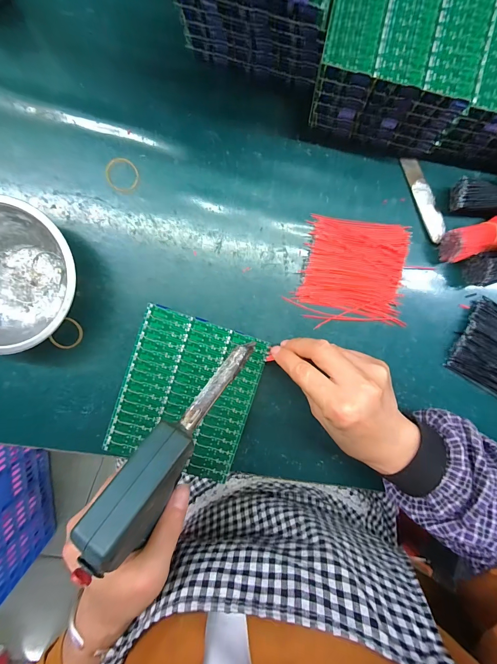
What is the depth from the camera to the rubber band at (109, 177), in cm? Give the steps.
Edges: (122, 157), (122, 193)
Real size across the line of sight ≈ 3.4 cm
Apparent size = 193 - 157 = 36 px
Focal length ≈ 300 px
Distance from the camera = focal length * real size / apparent size = 300 * 3.4 / 36 = 28.3 cm
